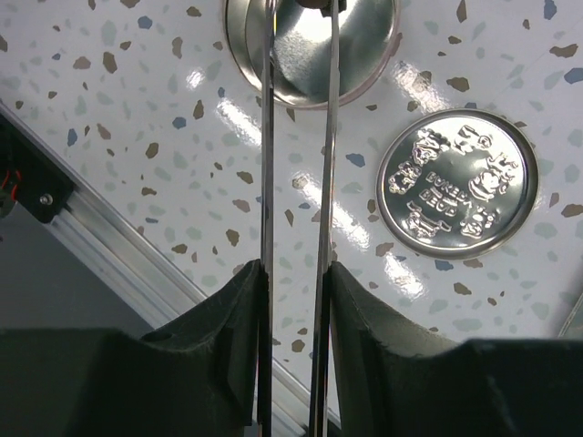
From the hand's current position, the aluminium rail at (x=119, y=264) is to the left.
The gripper's remaining advance to be level with the aluminium rail at (x=119, y=264) is 0.159 meters.
